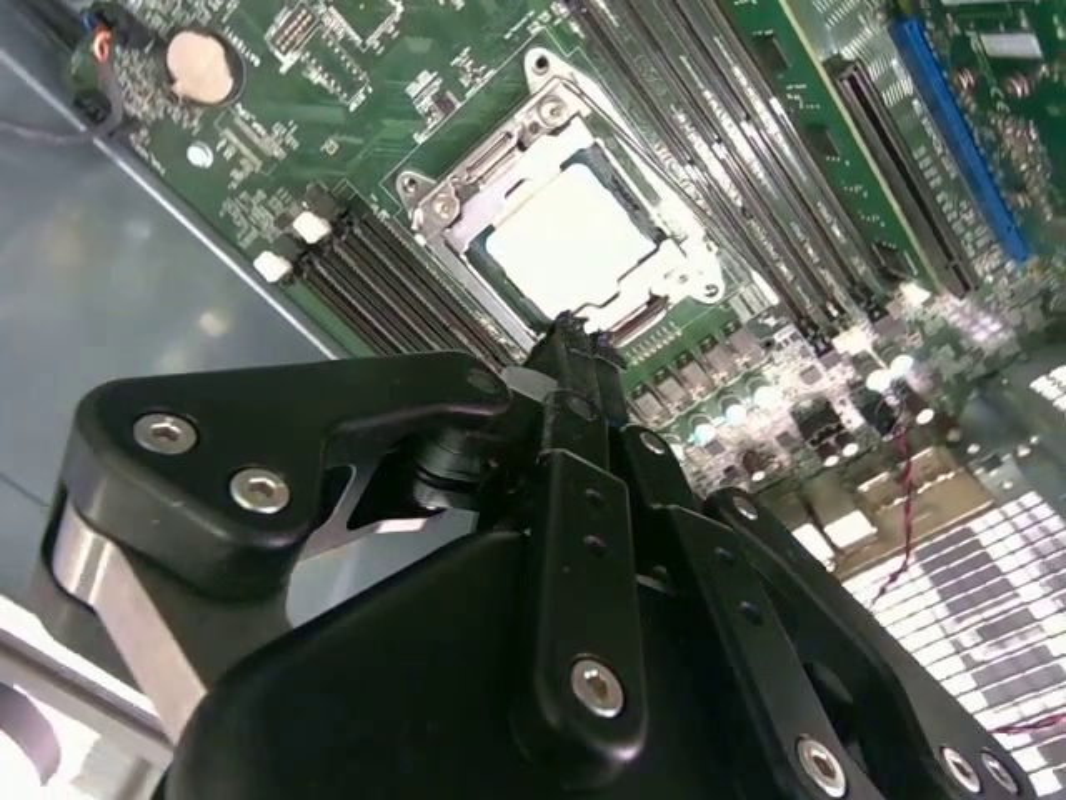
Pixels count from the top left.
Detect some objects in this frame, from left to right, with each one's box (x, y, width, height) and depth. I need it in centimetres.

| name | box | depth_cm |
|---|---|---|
| green motherboard | [115, 0, 951, 490] | 21.9 |
| black RAM slot | [829, 62, 150, 235] | 21.3 |
| red wire | [871, 427, 45, 180] | 25.4 |
| blue connector slot | [889, 18, 144, 245] | 18.6 |

